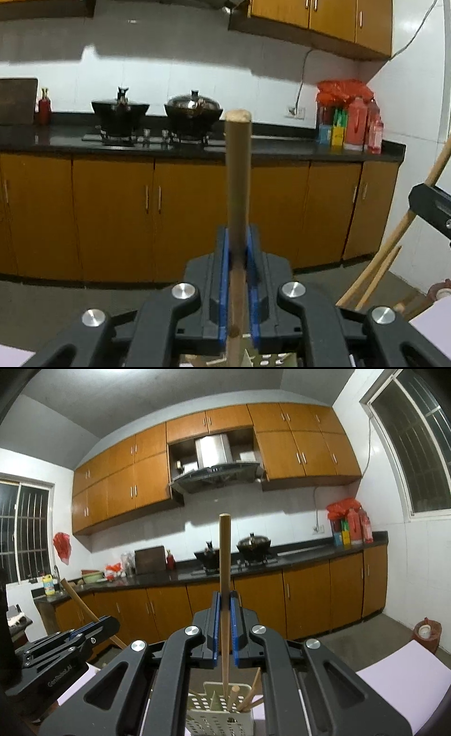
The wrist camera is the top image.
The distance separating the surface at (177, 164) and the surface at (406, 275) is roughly 1.63 metres.
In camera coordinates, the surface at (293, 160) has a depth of 1.47 metres.
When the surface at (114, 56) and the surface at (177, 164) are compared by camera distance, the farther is the surface at (114, 56).
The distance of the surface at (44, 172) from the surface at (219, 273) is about 1.32 metres.
